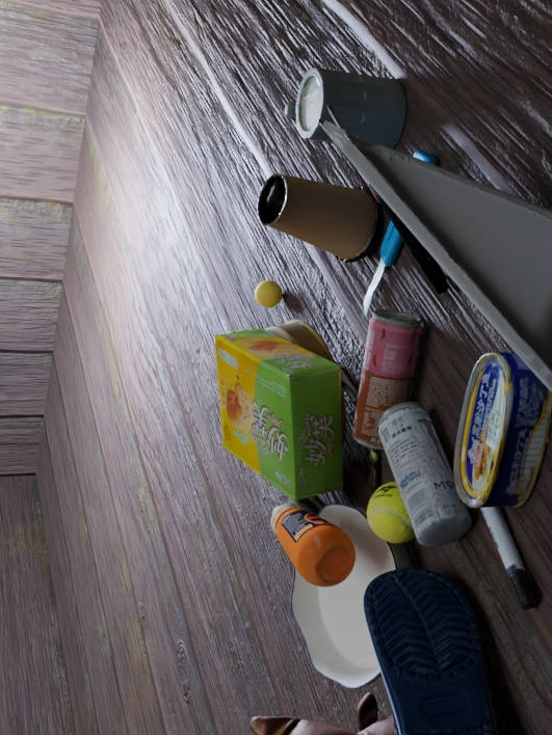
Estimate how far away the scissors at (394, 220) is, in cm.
94.6
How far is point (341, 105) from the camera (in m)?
1.062
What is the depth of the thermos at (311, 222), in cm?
112.0
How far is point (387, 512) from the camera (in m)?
0.980
